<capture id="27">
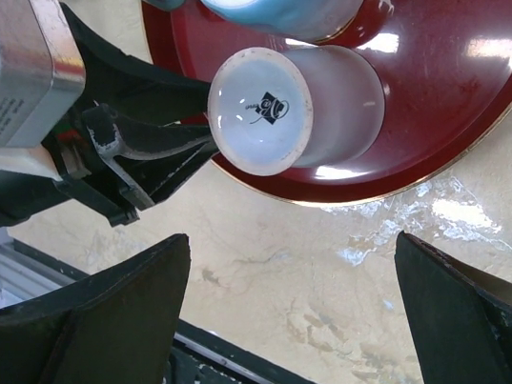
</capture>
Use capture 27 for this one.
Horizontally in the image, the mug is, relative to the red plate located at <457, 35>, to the left.
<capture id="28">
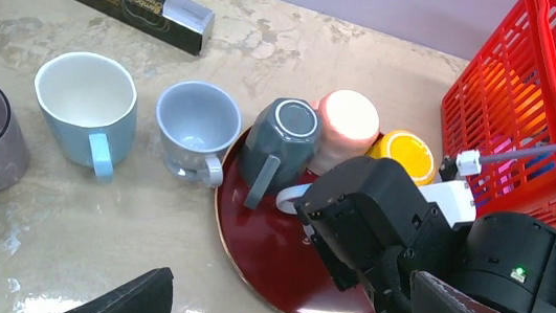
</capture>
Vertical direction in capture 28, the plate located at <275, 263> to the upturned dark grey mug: up.
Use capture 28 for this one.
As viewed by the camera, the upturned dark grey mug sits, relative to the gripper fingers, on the left.
